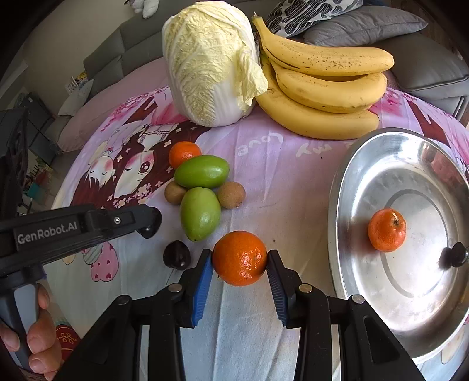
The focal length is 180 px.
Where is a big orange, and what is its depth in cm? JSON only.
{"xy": [240, 254], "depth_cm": 10.6}
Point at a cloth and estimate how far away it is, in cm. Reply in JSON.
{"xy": [285, 171], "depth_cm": 17.7}
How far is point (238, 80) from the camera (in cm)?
15.0
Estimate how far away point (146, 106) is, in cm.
34.5
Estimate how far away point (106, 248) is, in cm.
19.4
